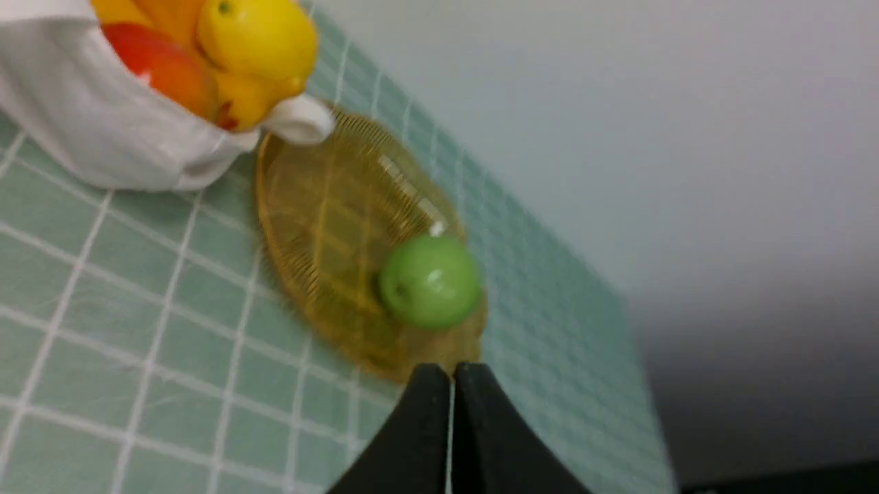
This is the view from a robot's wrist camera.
> What's the camera's distance to the green apple @ (430,281)? (in millimetres) Just the number.
395
> Measure the width of the green apple @ (430,281) from the image. (in millimetres) Just the number.
67
> Which one is closer to the lens, the white cloth bag @ (103,130) or the amber ribbed container @ (323,227), in this image?
white cloth bag
